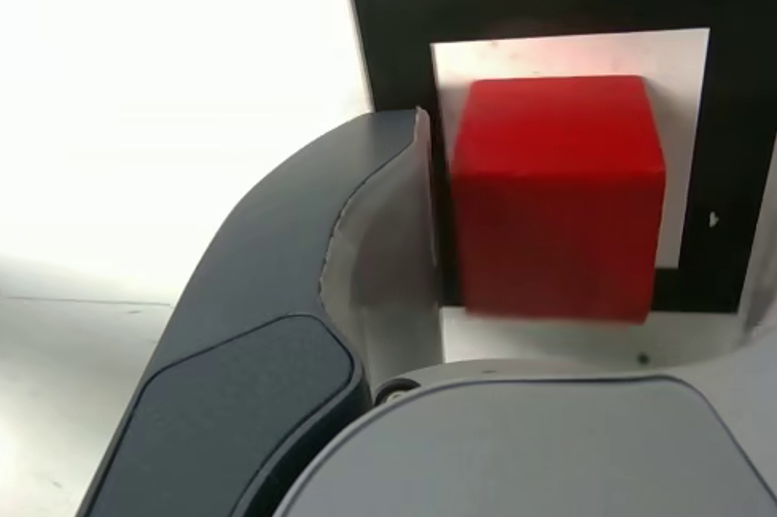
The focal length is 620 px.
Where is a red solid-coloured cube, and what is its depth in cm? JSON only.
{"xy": [558, 169], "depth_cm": 11.5}
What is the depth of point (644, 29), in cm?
13.7
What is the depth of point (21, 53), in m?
0.168
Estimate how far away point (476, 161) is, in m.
0.120
